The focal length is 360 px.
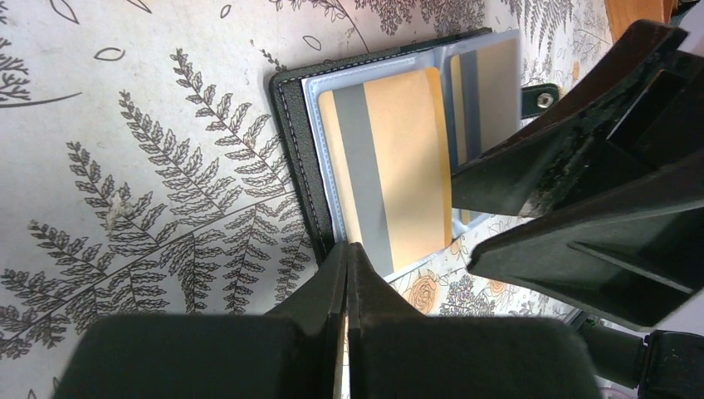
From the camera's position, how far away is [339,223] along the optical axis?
14.3cm

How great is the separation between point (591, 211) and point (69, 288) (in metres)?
0.158

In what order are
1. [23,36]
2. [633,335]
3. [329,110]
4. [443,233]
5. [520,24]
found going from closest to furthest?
[23,36] → [329,110] → [443,233] → [520,24] → [633,335]

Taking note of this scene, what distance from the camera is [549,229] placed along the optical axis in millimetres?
123

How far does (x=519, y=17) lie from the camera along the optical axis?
0.828 feet

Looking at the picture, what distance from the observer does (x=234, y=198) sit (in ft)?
0.389

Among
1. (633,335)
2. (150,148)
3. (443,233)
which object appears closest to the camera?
(150,148)

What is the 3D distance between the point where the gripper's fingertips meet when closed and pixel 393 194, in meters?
0.029

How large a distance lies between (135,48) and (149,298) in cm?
7.0

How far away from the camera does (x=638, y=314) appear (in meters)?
0.141

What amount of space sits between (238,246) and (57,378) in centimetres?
5.7

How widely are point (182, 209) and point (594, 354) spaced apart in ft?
1.665

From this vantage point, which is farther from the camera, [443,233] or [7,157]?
[443,233]

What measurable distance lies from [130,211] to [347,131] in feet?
0.244

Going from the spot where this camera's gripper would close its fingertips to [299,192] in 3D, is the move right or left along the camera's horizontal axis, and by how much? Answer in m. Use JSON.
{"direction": "left", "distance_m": 0.018}

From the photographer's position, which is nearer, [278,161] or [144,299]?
[144,299]

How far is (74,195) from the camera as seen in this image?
8.9 centimetres

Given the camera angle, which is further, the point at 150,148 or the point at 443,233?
the point at 443,233

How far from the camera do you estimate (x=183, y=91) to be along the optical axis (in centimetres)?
10.3

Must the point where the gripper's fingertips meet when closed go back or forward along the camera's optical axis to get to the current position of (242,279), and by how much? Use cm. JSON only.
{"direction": "back", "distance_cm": 2.6}

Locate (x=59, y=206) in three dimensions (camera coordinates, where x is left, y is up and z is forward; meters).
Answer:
(0.073, -0.001, 0.087)

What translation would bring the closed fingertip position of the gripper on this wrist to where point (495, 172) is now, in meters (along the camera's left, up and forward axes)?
(-0.068, 0.033, 0.016)

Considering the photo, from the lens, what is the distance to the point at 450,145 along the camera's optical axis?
0.168 metres

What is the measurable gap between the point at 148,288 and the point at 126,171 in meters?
0.034

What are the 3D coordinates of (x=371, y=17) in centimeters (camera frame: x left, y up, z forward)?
(-0.8, 7.9, 15.2)

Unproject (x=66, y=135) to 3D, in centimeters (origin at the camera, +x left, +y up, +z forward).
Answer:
(7.0, 1.7, 8.6)

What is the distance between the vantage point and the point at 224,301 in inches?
4.73
